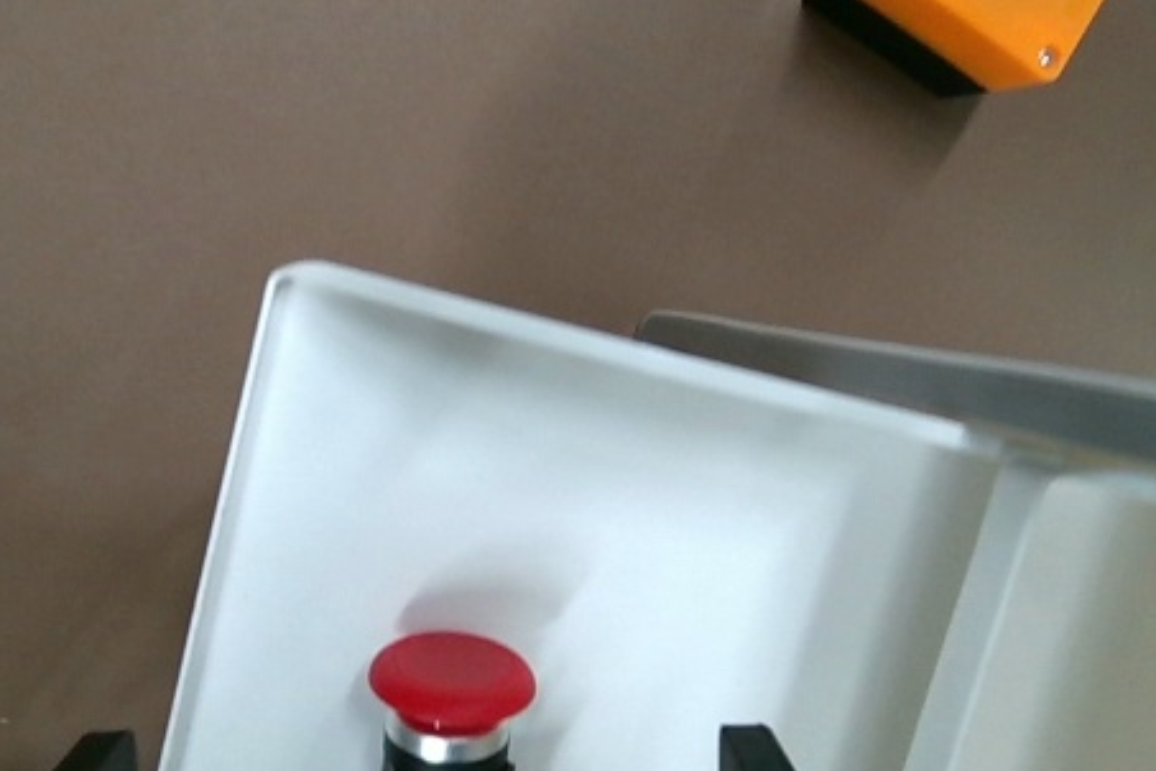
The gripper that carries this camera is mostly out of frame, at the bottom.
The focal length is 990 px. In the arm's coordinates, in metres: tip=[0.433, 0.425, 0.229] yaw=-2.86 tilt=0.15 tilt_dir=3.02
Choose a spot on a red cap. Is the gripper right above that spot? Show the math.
Red cap: pixel (450, 682)
Spot straight below the gripper: (401, 591)
Error right in the image ≈ 0.009 m
Error up in the image ≈ -0.015 m
Image right, in the arm's axes = (cos(yaw), sin(yaw)) = (cos(-2.86), sin(-2.86)) = (-0.961, -0.278)
Image up, in the arm's axes = (-sin(yaw), cos(yaw)) = (0.278, -0.961)
Move = error right · image right + error up · image up = 0.009 · (-0.961, -0.278) + (-0.015) · (0.278, -0.961) = (-0.013, 0.012) m
Target = tip + move = (0.433, 0.425) + (-0.013, 0.012) = (0.420, 0.437) m
Length of the move = √((-0.013)² + 0.012²) = 0.018 m
Lined up (within 0.02 m)? 0.018 < 0.02, so yes
